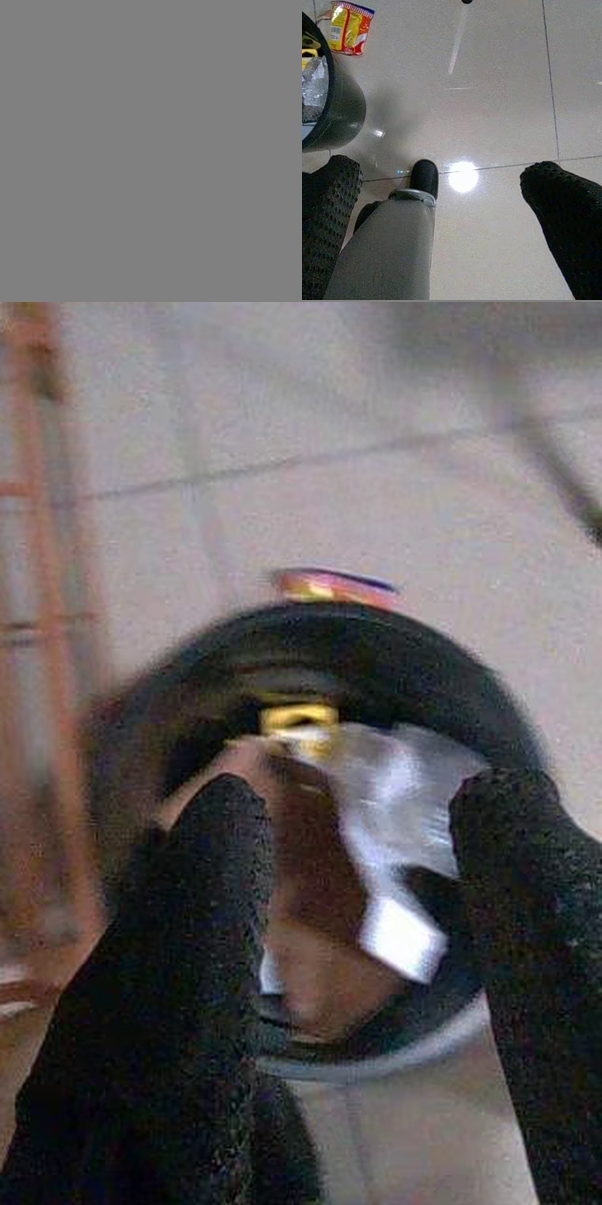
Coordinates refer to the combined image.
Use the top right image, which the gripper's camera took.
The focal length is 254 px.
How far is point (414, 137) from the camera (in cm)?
62.7
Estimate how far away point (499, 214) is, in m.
0.625
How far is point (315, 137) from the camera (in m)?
0.410
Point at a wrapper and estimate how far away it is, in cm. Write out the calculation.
Pixel: (350, 27)
Endpoints: (330, 23), (367, 34)
Size in pixels = sqrt((367 - 330)**2 + (34 - 23)**2) = 39 px
True size ~ 8.6 cm
Distance = focal length * true size / size in pixels = 254 * 8.6 / 39 = 56.0 cm
